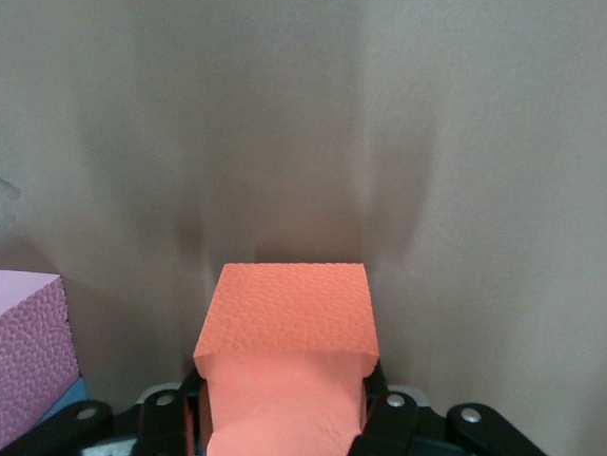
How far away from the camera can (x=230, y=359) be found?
0.413ft

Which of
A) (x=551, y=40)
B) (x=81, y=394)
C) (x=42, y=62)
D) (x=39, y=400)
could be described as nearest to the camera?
(x=551, y=40)

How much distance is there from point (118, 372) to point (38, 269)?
6.5cm

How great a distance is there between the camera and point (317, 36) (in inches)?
6.03

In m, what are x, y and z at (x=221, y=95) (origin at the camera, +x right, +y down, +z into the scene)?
(-0.033, -0.053, 0.164)

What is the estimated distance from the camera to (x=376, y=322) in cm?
19.1

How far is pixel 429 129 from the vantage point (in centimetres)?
16.0

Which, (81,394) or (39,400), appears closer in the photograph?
(39,400)

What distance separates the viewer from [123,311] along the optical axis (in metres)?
0.203

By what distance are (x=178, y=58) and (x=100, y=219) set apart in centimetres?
8.0

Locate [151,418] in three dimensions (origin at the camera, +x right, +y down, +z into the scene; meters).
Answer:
(-0.040, 0.050, 0.108)

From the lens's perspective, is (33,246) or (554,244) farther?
(33,246)

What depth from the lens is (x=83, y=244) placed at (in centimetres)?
19.2

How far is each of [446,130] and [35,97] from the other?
0.555ft

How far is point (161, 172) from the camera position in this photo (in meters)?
0.177

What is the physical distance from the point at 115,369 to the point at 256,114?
15.2 cm

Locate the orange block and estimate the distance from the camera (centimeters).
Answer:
[288,331], 13.0 centimeters

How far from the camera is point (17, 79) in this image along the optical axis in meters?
0.170
